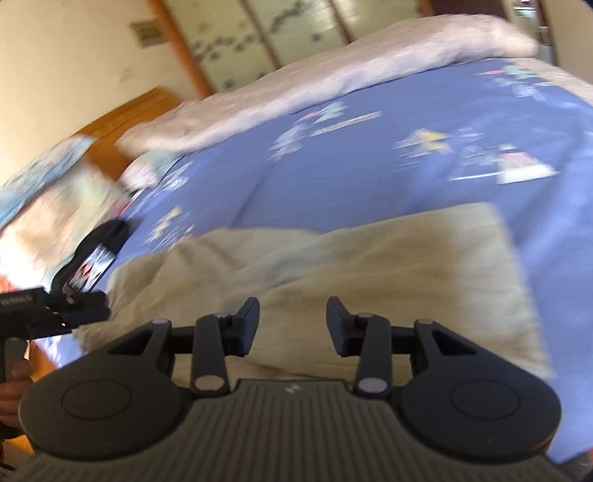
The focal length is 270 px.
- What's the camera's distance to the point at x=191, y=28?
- 178 centimeters
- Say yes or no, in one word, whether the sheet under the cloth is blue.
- Yes
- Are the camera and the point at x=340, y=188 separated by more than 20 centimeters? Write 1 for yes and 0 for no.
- 1
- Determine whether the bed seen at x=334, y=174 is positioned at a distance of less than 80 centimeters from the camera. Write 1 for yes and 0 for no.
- 1
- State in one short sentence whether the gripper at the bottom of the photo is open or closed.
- The gripper is open.
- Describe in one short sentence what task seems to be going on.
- Someone seems to be folding or laying out a piece of clothing on a bed.
